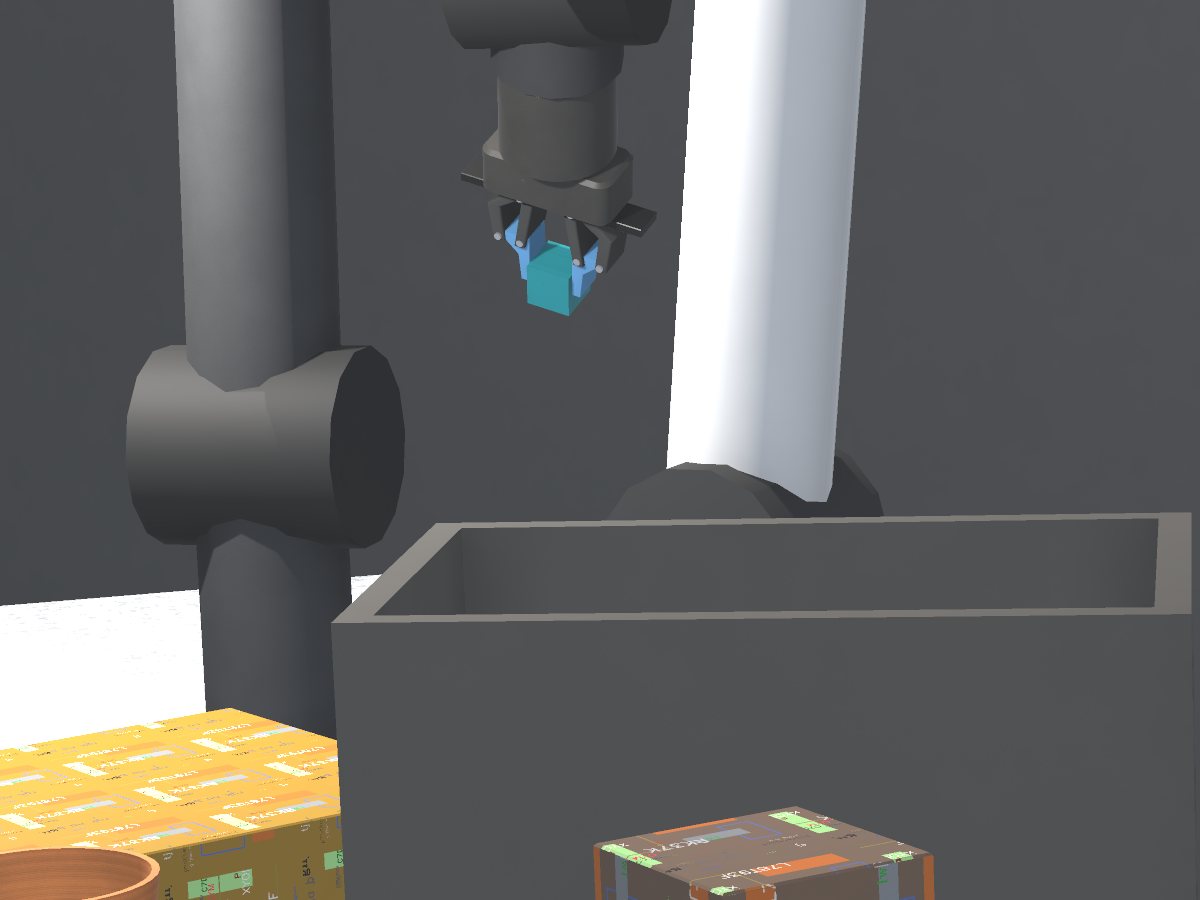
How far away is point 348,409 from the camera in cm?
194.9

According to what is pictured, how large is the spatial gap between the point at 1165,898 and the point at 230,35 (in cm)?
76.2

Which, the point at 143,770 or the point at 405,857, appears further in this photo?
the point at 143,770

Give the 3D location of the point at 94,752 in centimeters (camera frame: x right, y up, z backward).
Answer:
(-23.0, -13.8, -180.8)

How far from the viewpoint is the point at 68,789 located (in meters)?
1.738

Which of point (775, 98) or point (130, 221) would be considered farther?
point (130, 221)

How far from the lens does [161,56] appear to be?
17.241ft

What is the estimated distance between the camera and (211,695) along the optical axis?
6.536 ft

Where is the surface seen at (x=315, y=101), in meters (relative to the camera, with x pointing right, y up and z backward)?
(-0.140, 0.171, -1.951)

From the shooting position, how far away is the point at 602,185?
91.26 inches

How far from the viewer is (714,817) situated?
54.81 inches

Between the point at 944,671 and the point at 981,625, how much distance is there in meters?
0.021

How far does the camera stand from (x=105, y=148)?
5.338 meters

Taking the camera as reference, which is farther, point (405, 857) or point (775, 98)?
point (775, 98)

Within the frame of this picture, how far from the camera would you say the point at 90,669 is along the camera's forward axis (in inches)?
95.63

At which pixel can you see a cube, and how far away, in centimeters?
(552, 279), 238.9 centimeters

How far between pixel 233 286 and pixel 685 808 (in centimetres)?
62.6

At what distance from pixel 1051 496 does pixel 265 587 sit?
2.686 meters
